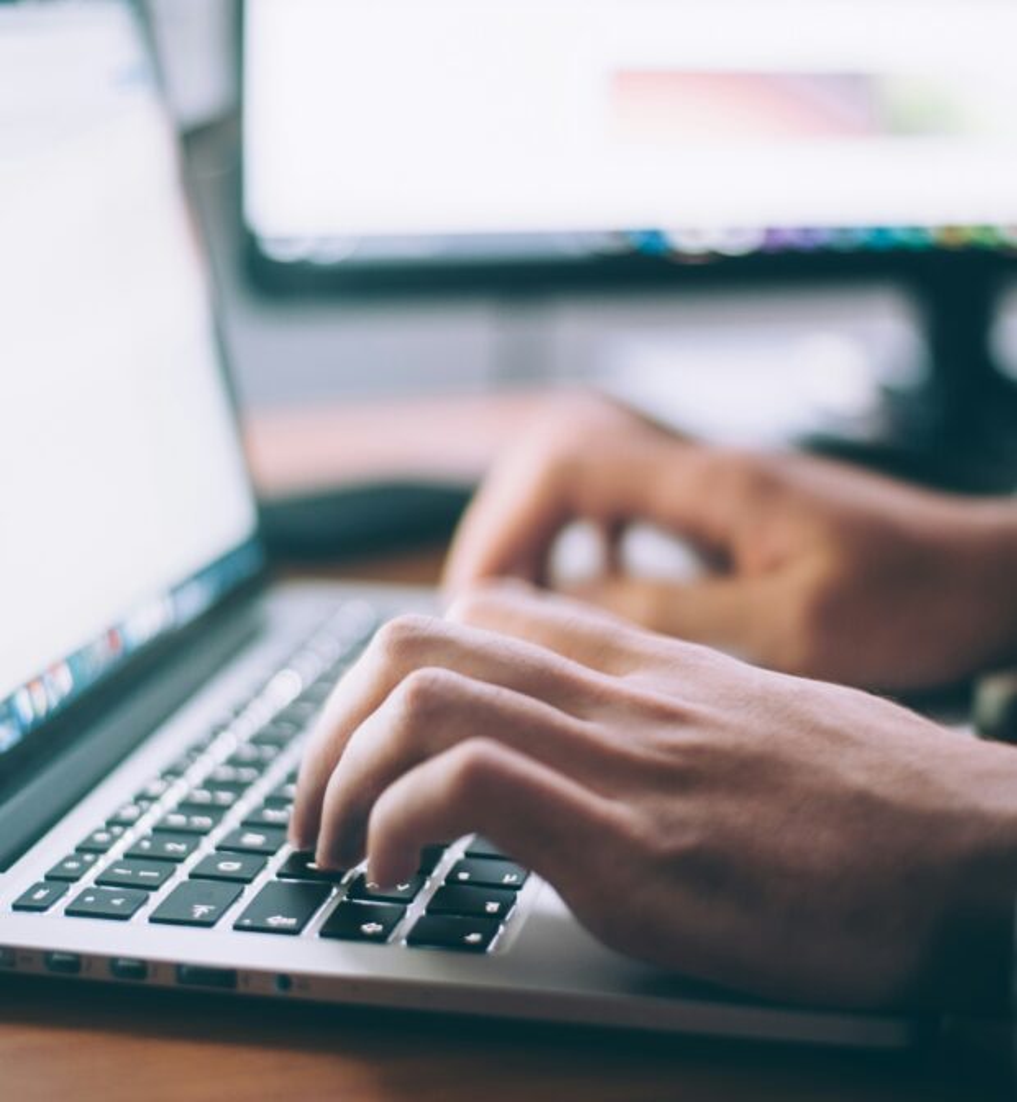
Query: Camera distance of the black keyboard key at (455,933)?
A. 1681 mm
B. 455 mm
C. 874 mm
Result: B
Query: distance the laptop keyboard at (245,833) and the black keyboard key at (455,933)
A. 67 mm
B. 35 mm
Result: A
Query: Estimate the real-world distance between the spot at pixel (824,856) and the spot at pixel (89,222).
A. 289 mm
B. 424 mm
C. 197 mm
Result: A
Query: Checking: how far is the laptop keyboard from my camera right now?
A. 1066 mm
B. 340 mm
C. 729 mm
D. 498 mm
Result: D
